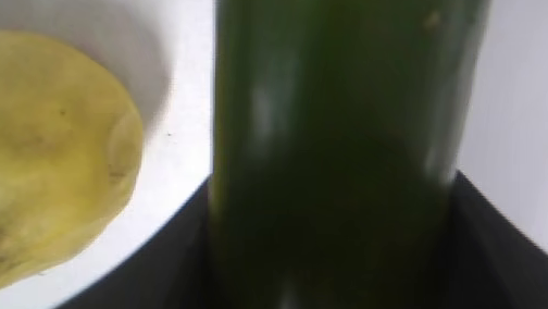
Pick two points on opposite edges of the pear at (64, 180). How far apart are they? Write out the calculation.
Actual size ≈ 6.2 cm
Endpoints: (64, 42), (64, 261)
Apparent size = 261 − 42 = 219 px
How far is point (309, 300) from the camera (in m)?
0.084
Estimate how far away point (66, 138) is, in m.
0.135
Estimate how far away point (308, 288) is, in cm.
8.3
